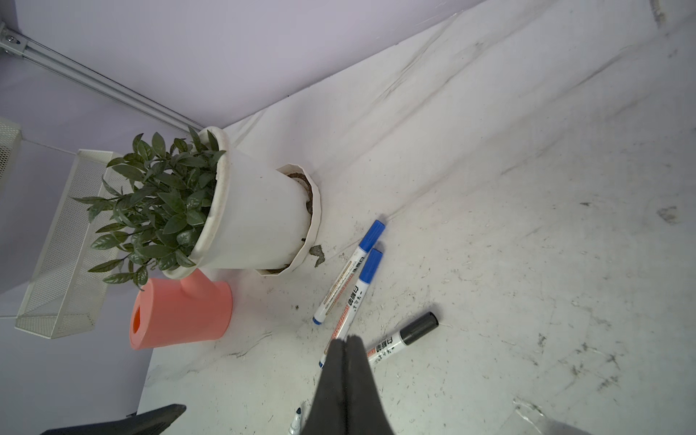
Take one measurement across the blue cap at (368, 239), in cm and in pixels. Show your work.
Real size ≈ 3.5 cm
Opposite edges: (362, 250), (381, 222)
Size in pixels = √((381 − 362)² + (250 − 222)²) = 34 px
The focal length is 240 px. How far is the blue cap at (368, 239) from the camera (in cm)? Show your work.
Depth = focal length × real size ÷ size in pixels = 240 × 3.5 ÷ 34 = 24.7 cm
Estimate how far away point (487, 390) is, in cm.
18.6
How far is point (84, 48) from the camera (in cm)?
48.7
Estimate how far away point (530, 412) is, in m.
0.169
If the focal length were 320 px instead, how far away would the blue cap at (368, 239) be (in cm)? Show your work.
Depth = focal length × real size ÷ size in pixels = 320 × 3.5 ÷ 34 = 32.9 cm
